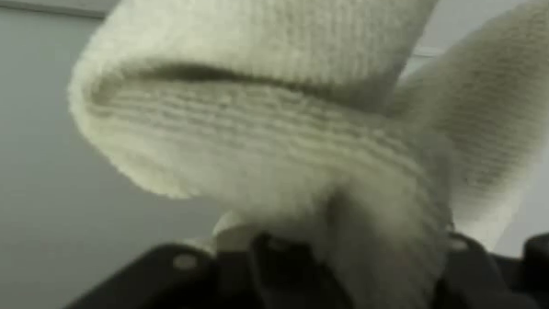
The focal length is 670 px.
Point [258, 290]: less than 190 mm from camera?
Yes
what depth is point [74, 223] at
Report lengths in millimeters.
Depth: 593 mm.
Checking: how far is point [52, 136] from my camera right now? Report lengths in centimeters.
That's 62.1 cm.
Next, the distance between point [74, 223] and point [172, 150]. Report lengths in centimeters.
I'd say 49.2 cm.
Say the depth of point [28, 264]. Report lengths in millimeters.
The depth is 571 mm.
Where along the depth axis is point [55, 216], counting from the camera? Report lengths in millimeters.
It's roughly 592 mm from the lens.
